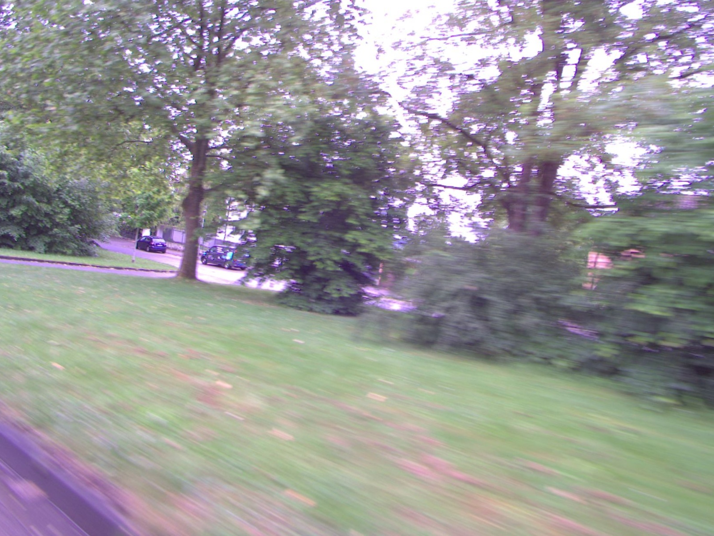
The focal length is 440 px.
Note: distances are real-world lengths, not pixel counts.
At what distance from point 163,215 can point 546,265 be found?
1057 inches

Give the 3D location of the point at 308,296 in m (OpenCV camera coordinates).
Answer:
(-1.50, 0.86, 13.88)

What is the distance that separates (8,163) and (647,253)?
100.0 feet

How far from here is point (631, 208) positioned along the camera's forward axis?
24.2 feet

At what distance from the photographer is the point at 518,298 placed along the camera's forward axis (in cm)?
810

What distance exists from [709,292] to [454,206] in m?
14.8

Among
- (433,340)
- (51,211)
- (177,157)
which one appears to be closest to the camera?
(433,340)

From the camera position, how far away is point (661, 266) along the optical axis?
18.8 ft

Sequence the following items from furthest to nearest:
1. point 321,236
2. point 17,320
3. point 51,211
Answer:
point 51,211
point 321,236
point 17,320

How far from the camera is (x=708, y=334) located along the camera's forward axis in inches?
201

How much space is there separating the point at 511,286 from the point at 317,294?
21.1ft

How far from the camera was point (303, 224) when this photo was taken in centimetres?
1288

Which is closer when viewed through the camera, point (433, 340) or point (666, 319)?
point (666, 319)

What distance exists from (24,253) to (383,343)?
924 inches

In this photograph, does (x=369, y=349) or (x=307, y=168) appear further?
(x=307, y=168)

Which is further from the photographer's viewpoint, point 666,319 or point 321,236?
point 321,236

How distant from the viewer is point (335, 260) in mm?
12413

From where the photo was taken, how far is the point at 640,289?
6.03 metres

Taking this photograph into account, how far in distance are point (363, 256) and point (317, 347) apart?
20.7 feet

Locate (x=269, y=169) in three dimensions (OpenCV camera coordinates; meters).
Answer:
(-2.45, -2.68, 12.70)

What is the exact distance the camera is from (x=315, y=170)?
552 inches

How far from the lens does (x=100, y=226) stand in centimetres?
2915

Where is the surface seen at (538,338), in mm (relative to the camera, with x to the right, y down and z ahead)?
(2912, 1092, 6871)
